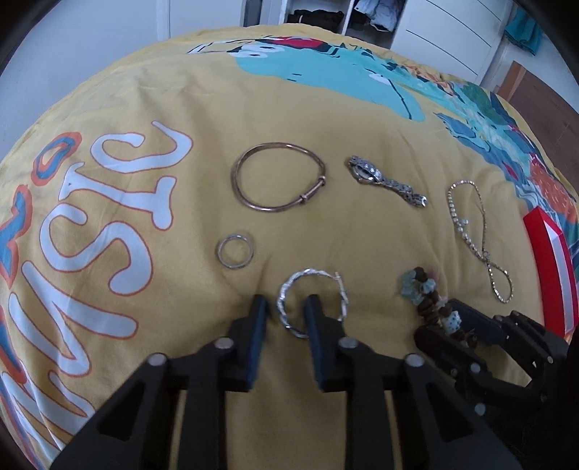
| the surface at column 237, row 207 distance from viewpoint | 13.1 centimeters |
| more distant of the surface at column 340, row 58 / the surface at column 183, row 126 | The surface at column 340, row 58 |
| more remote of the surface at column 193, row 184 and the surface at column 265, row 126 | The surface at column 265, row 126 |
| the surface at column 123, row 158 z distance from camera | 12.9 centimeters |
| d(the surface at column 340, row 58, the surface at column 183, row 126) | 41.1 centimeters |
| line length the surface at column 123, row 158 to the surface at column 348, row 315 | 19.1 centimeters |
